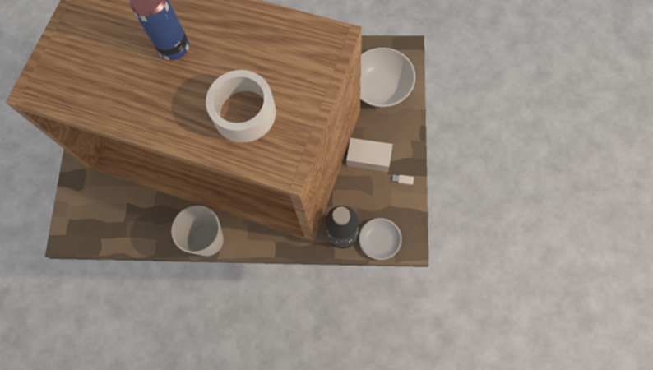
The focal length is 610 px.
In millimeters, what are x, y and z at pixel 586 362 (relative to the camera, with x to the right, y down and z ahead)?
(774, 527, 1807)

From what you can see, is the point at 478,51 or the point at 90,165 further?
the point at 478,51

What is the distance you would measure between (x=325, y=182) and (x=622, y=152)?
1320mm

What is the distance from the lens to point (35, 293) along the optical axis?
194.6 cm

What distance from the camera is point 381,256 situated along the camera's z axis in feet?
3.894

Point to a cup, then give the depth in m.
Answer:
(197,231), 1.225 m

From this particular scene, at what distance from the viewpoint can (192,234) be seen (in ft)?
3.989

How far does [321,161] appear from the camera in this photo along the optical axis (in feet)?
3.310

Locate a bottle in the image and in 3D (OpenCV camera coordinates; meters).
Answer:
(342, 226), at (0.029, 0.074, 1.089)

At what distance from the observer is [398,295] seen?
6.207ft

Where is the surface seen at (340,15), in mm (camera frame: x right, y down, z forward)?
(49, -617, 2208)

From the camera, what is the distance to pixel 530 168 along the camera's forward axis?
199.8 centimetres

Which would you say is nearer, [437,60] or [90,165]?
[90,165]

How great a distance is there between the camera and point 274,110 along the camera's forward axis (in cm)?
93.2

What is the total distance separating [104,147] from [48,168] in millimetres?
936

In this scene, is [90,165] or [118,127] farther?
[90,165]

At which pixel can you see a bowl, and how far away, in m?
[380, 238], 1.203 m

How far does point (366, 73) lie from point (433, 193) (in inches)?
30.49

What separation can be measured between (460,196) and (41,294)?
138.4 cm

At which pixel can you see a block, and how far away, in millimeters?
(369, 154), 1226 millimeters

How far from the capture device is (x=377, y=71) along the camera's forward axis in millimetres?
1315
